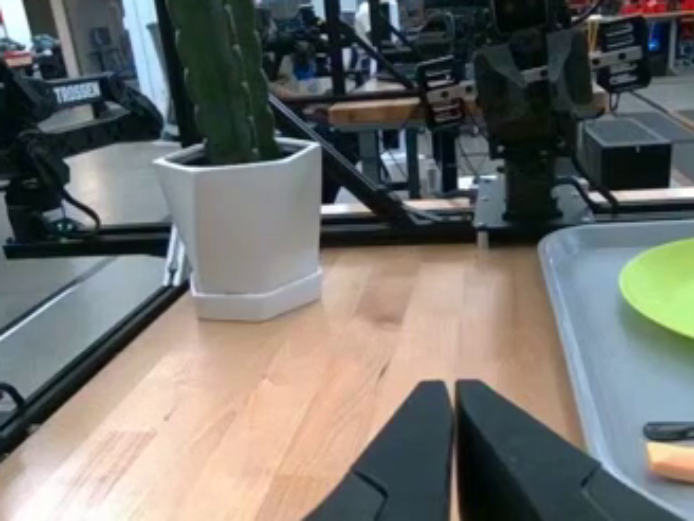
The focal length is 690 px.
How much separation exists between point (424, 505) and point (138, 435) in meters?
0.415

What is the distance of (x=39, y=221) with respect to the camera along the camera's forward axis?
33.69 inches

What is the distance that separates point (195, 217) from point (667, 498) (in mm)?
415

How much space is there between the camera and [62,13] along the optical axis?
507.3 cm

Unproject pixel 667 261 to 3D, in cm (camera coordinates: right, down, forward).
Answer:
(28.2, 0.1, 58.7)

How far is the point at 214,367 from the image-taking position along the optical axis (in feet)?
1.731

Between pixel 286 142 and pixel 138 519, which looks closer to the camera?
pixel 138 519

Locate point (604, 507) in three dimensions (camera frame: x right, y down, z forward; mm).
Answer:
(25, 24, 63)

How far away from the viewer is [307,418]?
44.1cm

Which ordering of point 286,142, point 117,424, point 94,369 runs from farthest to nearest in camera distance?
point 286,142 > point 94,369 > point 117,424

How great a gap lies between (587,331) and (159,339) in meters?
0.348

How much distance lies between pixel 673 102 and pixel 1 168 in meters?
5.118

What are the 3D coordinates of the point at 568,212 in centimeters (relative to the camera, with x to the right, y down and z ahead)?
(24.0, -5.1, 73.4)

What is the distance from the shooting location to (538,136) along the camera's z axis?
69.0 centimetres

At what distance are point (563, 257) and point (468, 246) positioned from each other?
11.6cm

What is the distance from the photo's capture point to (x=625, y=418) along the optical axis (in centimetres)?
39.2

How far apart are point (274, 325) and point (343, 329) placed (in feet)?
0.210

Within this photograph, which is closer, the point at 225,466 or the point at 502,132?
the point at 225,466

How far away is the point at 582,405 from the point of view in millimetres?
370

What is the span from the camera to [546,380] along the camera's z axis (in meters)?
0.447

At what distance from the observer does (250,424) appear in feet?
1.445

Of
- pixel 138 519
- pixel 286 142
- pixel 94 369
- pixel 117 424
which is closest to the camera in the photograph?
pixel 138 519

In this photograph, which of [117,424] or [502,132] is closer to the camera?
[117,424]
